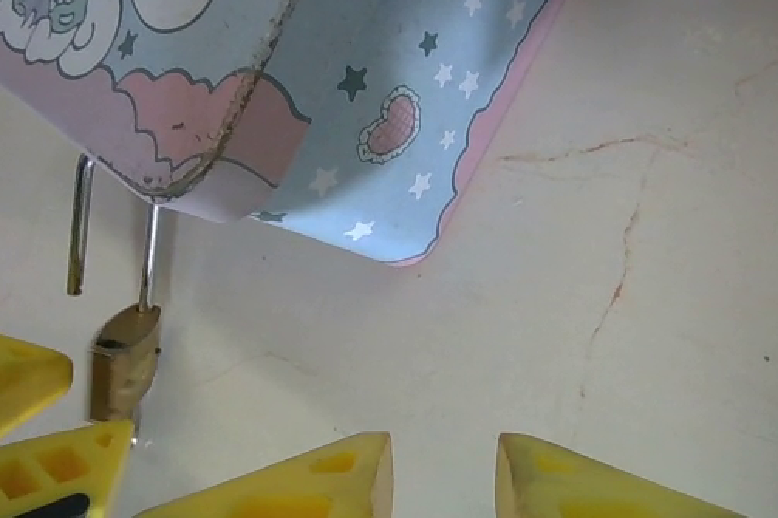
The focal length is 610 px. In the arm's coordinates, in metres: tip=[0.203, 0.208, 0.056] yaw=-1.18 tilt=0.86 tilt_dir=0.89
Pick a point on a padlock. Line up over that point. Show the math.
Padlock: pixel (122, 362)
Going straight down, the gripper lands at: (547, 448)
Offset right in the picture ≈ -0.123 m
Offset up in the picture ≈ 0.021 m
Picture right, in the arm's axes = (cos(yaw), sin(yaw)) = (cos(-1.18), sin(-1.18)) = (0.381, -0.925)
Picture up, in the arm's axes = (-sin(yaw), cos(yaw)) = (0.925, 0.381)
Move = offset right × picture right + offset up × picture up = -0.123 × (0.381, -0.925) + 0.021 × (0.925, 0.381) = (-0.027, 0.122) m
Goal = tip + move = (0.203, 0.208) + (-0.027, 0.122) = (0.176, 0.330) m
Length of the move = √((-0.027)² + 0.122²) = 0.125 m
Already lined up (within 0.02 m)? 0.125 ≥ 0.02, so no
